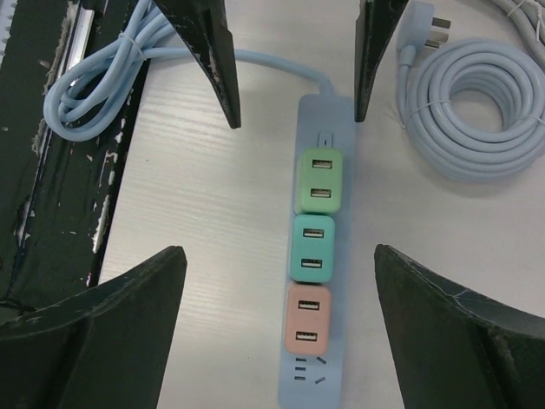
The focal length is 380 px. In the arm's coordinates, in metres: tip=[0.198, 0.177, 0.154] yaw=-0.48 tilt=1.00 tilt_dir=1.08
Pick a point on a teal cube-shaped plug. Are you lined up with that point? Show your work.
Teal cube-shaped plug: at (312, 247)
Going straight down, the gripper lands at: (277, 252)
Error right in the image ≈ 0.020 m
Error up in the image ≈ 0.003 m
Image right, in the arm's axes = (cos(yaw), sin(yaw)) = (cos(-0.48), sin(-0.48)) = (0.887, -0.462)
Image up, in the arm's axes = (-sin(yaw), cos(yaw)) = (0.462, 0.887)
Move = error right × image right + error up × image up = 0.020 × (0.887, -0.462) + 0.003 × (0.462, 0.887) = (0.019, -0.007) m
Target = tip + move = (0.198, 0.177) + (0.019, -0.007) = (0.217, 0.170) m
Length of the move = √(0.019² + (-0.007)²) = 0.02025 m
Lined up (within 0.02 m)? 0.02025 ≥ 0.02, so no
